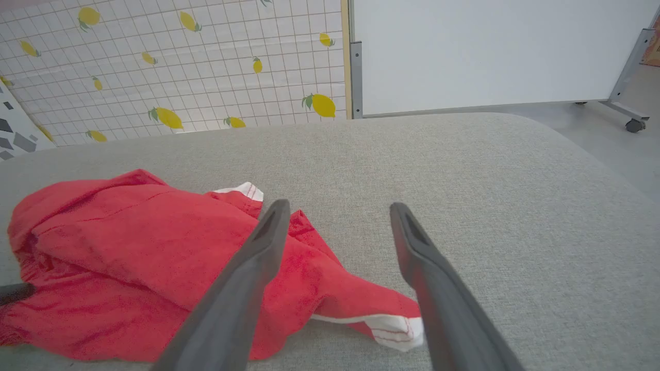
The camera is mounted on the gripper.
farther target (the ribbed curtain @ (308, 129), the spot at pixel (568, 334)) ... not visible
wooden-framed lemon-print screen in frame ... yep
garment position in the image ... (129, 247)
depth at the white panel @ (490, 47) (centimetres) ... 94
